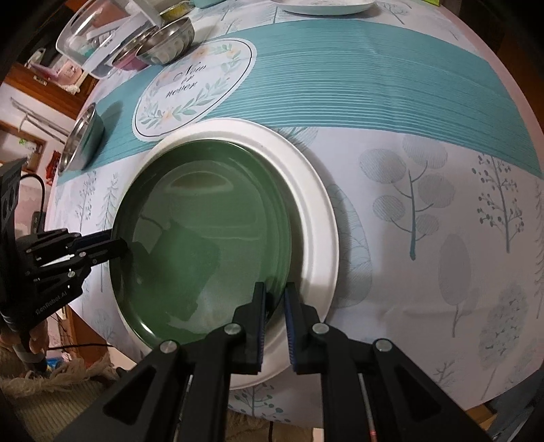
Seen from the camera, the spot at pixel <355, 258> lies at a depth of 0.131 m.
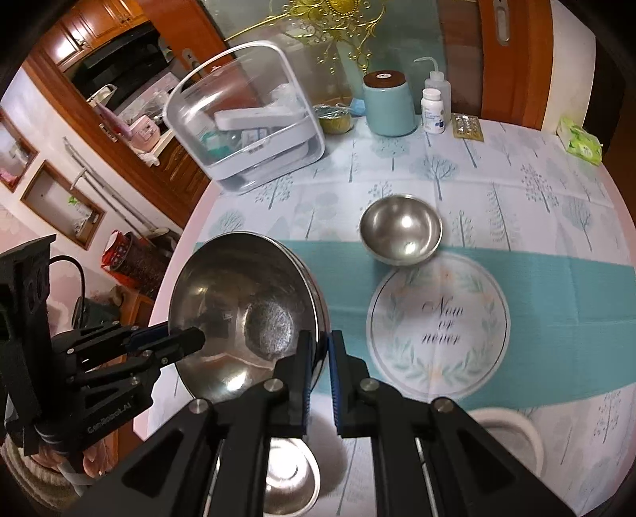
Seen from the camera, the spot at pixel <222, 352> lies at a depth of 0.160 m.
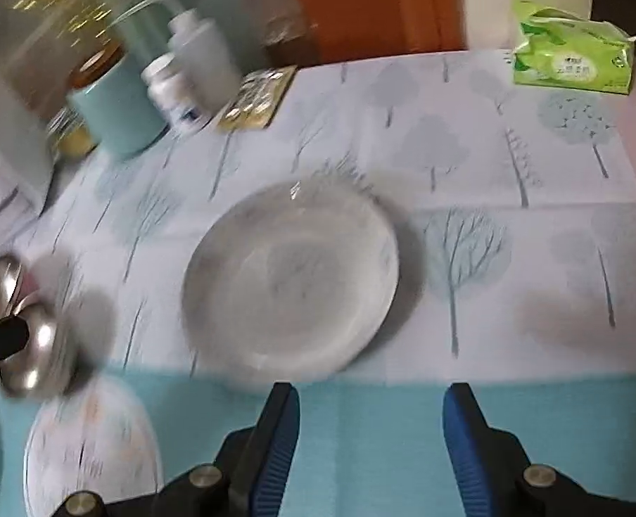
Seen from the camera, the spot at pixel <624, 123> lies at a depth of 0.330 m.
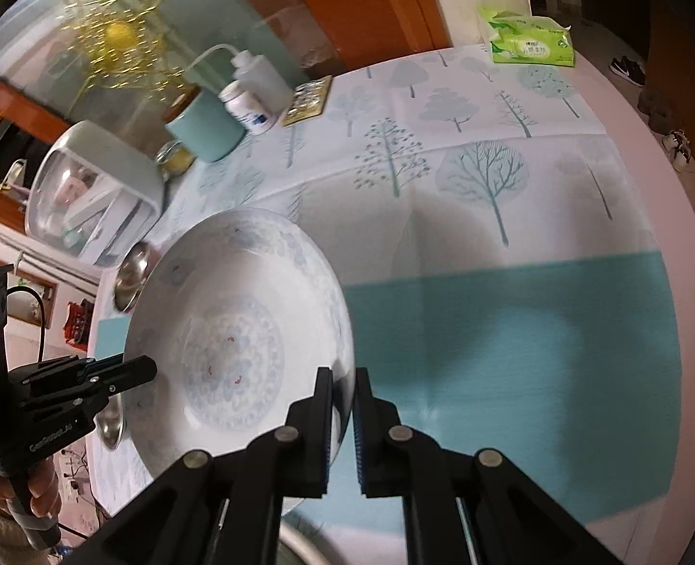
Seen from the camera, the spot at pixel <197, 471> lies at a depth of 0.058 m.
